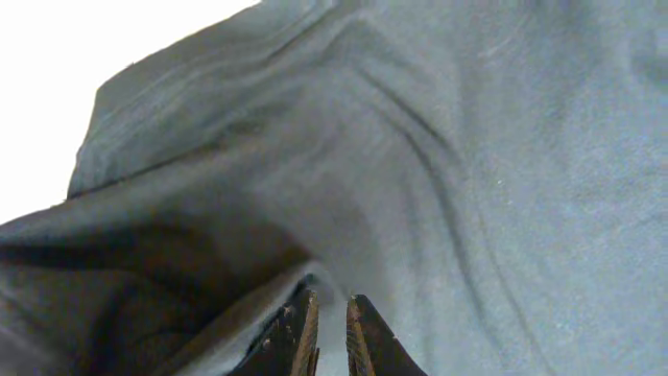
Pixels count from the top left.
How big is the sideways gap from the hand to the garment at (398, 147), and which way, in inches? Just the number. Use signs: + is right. 1.3
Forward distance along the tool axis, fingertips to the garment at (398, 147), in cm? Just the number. 10.3
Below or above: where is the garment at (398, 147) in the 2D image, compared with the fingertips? above
